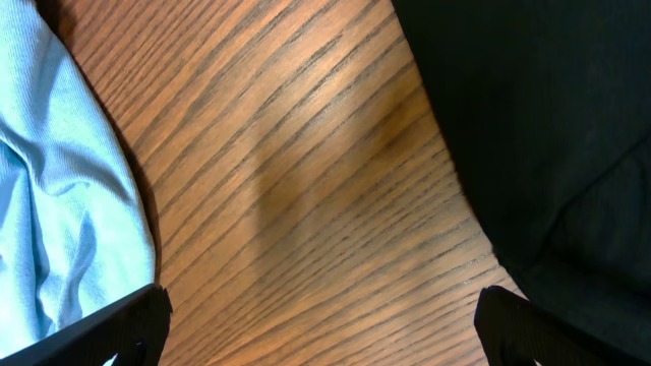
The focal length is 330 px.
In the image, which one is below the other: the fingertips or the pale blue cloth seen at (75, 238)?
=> In the image, the fingertips are below the pale blue cloth seen at (75, 238).
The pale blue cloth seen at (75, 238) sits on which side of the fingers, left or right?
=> Should be left.
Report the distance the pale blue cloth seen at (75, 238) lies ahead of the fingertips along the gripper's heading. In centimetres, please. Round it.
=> The pale blue cloth seen at (75, 238) is 8 centimeters ahead.
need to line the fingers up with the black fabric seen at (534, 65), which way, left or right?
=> My answer: right.
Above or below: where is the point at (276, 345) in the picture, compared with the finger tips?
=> The point at (276, 345) appears below the finger tips in the picture.
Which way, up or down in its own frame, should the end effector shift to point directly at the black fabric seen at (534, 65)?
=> For pointing at the black fabric seen at (534, 65), the required vertical shift in the gripper's own frame is up.
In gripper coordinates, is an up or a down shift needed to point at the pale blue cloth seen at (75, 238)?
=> To aim directly at the pale blue cloth seen at (75, 238), the end effector must shift, in its own frame, down.
